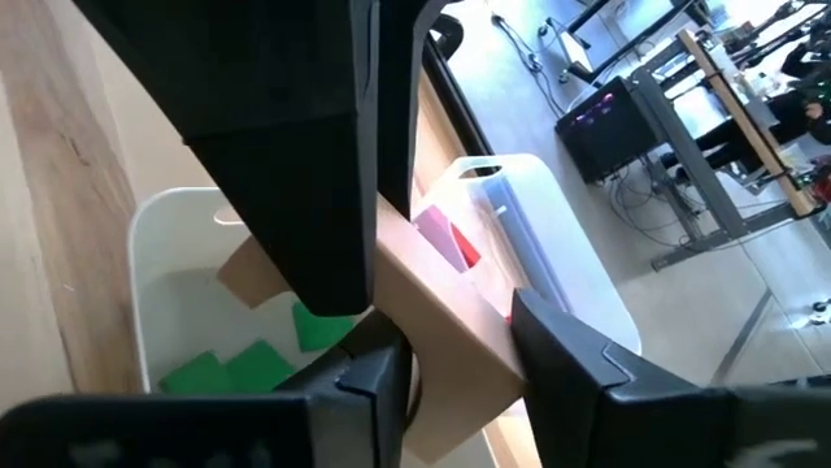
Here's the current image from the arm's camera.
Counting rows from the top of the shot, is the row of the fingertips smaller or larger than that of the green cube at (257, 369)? The row number is smaller for the fingertips.
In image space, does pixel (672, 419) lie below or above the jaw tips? Pixel (672, 419) appears below the jaw tips in the image.
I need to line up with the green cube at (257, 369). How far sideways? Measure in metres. It's 0.102 m to the left.
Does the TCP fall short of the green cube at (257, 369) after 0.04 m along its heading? yes
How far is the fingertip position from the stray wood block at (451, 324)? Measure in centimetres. Around 2.2 cm, I'd say.
